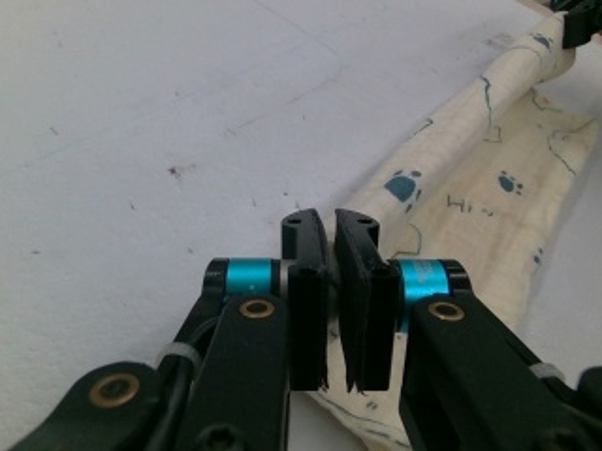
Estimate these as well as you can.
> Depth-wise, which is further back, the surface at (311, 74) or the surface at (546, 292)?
The surface at (311, 74)
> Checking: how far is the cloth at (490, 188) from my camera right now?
231 millimetres
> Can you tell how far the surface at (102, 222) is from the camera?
159 millimetres
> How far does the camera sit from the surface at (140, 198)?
171 millimetres
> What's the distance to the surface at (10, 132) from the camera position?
174 millimetres
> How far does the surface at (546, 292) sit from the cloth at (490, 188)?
62 millimetres
